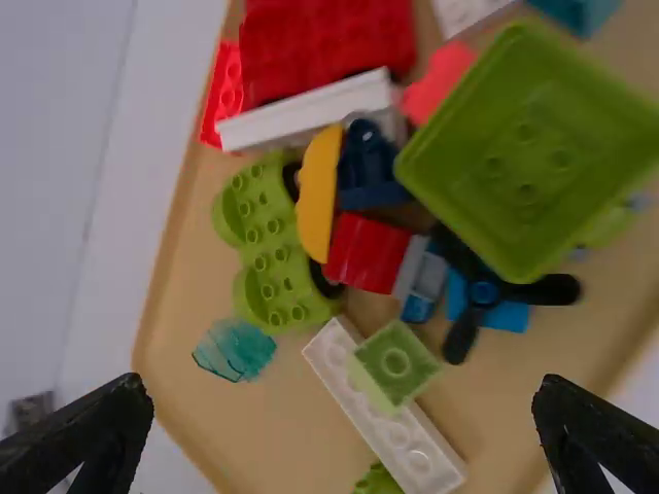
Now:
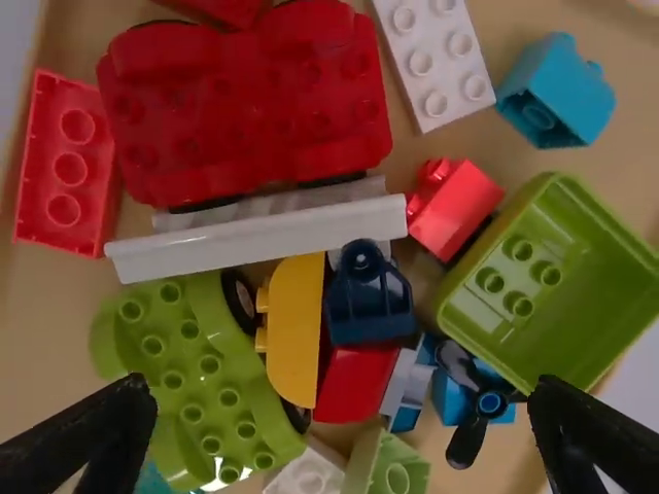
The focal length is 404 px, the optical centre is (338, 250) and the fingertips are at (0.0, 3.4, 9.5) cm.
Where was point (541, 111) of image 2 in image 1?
out of view
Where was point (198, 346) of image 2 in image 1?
[268, 211]
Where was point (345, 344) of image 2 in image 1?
[350, 209]
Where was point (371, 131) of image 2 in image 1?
[387, 35]
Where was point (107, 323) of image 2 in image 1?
[224, 190]
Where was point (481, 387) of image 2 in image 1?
[473, 274]
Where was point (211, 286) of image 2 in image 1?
[278, 166]
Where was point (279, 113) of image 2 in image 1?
[331, 31]
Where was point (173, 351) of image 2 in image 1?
[254, 214]
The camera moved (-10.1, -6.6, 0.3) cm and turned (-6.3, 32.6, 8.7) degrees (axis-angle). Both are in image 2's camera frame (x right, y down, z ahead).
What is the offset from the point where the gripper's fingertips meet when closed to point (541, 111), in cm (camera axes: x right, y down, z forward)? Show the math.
Match in image 1: out of view, so can't triangulate
Depth ≈ 14.8 cm
Right of the camera = (x - centre x) * depth / focal length = (541 - 338) * 14.8 / 404 = 7.4 cm
Down from the camera = (y - centre y) * depth / focal length = (111 - 250) * 14.8 / 404 = -5.1 cm
Offset = (right, down, depth) - fingertips = (7.4, -5.1, 14.8) - (0.0, 3.4, 9.5) = (7.4, -8.5, 5.3) cm
Would closing now pinch that exact spot? no
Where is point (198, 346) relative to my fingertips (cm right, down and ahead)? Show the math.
Match in image 1: (268, 211)
Lens distortion: small
Corrected for the turn = (268, 211) rotated by (6.3, -32.6, -8.7) degrees = (-48, 180)
Disparity in x = -48 - 198 = -246 px
Pixels from centre = -48 - 338 = -386 px
Depth = (focal length * move right - pixels from centre * move ahead) / disparity = (404 * (-10.1) - (-386) * 0.3) / (-246) = (-4080.4 - (-115.8)) / (-246) = -3964.6 / (-246) = 16.1 cm
Right of the camera = (x - centre x) * depth / focal length = (198 - 338) * 16.1 / 404 = -5.6 cm
Down from the camera = (y - centre y) * depth / focal length = (346 - 250) * 16.1 / 404 = 3.8 cm
Offset = (right, down, depth) - fingertips = (-5.6, 3.8, 16.1) - (0.0, 3.4, 9.5) = (-5.6, 0.4, 6.6) cm
Would closing now pinch that exact spot? no
